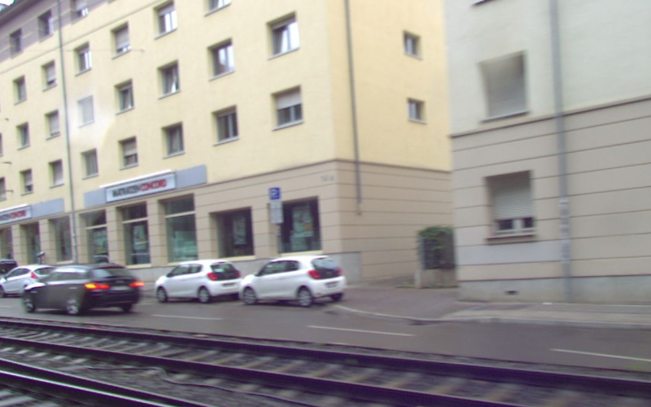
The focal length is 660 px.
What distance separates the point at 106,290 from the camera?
1787 centimetres

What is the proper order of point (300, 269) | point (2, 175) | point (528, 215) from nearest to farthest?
point (528, 215) → point (300, 269) → point (2, 175)

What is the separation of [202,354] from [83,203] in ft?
93.5

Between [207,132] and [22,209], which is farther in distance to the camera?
[22,209]

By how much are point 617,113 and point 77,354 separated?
12314 mm

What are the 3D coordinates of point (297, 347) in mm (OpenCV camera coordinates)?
(-421, 2156, 10033)

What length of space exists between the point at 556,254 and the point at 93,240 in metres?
27.9

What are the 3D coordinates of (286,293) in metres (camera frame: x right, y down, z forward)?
(-1.17, 2.63, 19.71)

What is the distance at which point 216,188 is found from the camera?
95.2ft

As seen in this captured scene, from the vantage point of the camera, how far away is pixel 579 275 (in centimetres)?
1547

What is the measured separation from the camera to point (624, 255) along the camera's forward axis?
14.8 meters

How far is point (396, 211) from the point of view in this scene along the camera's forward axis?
2712 centimetres

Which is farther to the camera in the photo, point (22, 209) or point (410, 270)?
point (22, 209)

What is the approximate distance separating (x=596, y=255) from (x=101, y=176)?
27.1 meters

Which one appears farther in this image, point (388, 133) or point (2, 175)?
point (2, 175)

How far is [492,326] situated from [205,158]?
736 inches

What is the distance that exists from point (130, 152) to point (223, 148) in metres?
7.57

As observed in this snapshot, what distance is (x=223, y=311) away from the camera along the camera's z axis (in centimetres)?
1951

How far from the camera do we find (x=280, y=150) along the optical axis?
86.8 ft

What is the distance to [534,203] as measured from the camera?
53.6ft

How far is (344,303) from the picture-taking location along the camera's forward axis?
19.5 m

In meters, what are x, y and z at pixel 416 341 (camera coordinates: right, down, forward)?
(1.56, 2.28, 11.08)

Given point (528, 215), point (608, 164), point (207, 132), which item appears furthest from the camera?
point (207, 132)
